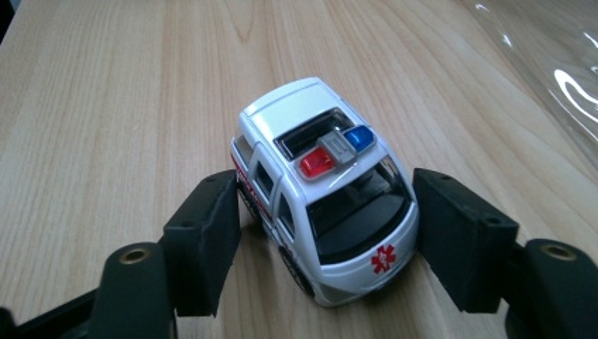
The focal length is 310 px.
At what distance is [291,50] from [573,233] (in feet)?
0.453

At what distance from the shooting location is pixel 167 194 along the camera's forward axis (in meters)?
0.114

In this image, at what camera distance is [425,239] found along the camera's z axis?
3.33 inches

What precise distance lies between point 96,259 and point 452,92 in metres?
0.158

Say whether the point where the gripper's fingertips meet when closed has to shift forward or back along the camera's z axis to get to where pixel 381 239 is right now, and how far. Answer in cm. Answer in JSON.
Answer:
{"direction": "back", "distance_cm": 2.7}

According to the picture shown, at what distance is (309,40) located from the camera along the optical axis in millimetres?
159

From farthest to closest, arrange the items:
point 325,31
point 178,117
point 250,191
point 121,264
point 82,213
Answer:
point 325,31 → point 178,117 → point 82,213 → point 250,191 → point 121,264

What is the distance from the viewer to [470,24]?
16.5 centimetres

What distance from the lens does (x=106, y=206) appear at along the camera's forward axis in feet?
0.365

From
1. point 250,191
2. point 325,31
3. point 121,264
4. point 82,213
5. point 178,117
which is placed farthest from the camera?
point 325,31

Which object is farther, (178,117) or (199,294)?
(178,117)

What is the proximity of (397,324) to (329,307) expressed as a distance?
21 millimetres

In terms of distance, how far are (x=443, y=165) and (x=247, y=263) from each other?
0.272ft

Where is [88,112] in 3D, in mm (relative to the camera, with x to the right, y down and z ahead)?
(-93, -26, 135)

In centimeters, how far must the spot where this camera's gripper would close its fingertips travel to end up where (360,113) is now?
4.3

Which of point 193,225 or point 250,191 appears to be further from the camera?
point 250,191

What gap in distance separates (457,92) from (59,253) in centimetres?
17.1

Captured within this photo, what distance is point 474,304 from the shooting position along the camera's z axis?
0.229 feet

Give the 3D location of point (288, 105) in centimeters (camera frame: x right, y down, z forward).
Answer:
(-0.3, -2.0, 9.5)

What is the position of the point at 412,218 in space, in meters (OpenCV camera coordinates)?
(0.030, 0.013, 0.081)

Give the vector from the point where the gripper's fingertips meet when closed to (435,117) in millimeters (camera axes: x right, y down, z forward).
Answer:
(50, -31, 20)

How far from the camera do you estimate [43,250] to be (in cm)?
10.3

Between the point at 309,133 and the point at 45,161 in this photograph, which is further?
the point at 45,161

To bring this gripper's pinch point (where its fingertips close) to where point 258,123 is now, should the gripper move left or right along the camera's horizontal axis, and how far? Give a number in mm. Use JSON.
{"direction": "left", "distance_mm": 21}

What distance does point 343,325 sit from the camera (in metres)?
0.092

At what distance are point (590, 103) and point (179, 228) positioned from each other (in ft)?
0.579

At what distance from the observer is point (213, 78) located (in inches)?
5.70
